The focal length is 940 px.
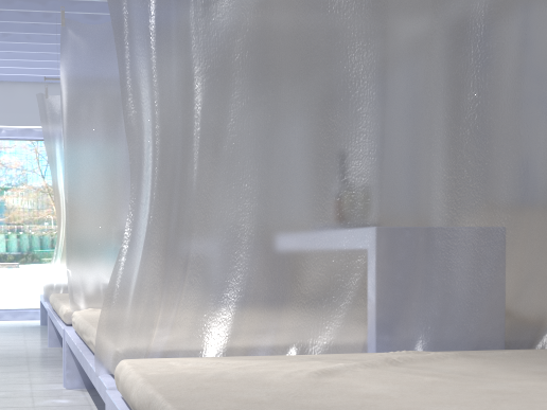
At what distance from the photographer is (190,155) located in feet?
8.65

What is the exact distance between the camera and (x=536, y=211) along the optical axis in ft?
9.46

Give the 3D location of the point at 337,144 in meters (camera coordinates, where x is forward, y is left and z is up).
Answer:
(2.74, -0.18, 0.17)

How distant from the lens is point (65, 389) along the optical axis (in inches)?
180

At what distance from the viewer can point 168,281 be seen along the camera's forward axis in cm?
257

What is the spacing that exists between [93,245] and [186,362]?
8.45ft

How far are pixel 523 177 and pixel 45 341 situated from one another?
5.10 m

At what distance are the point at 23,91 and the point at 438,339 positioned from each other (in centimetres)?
756

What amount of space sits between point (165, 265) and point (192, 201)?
0.20m

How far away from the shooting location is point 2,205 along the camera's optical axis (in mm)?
11118

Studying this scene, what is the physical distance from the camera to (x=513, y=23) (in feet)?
9.44

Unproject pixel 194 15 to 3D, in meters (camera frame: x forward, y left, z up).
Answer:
(2.66, 0.22, 0.53)

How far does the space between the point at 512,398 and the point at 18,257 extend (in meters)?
10.0

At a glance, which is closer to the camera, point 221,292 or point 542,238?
point 221,292

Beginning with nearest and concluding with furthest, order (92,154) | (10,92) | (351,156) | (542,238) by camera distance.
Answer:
(351,156)
(542,238)
(92,154)
(10,92)

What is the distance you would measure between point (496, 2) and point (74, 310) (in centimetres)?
263

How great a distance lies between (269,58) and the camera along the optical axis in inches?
105

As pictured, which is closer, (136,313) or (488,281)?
(136,313)

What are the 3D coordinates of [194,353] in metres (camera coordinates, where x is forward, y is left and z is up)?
(2.59, 0.22, -0.41)

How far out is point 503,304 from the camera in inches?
112

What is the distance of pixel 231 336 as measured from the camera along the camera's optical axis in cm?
258

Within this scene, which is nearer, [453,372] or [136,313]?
[453,372]

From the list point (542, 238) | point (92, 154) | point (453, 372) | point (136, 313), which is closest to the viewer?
point (453, 372)
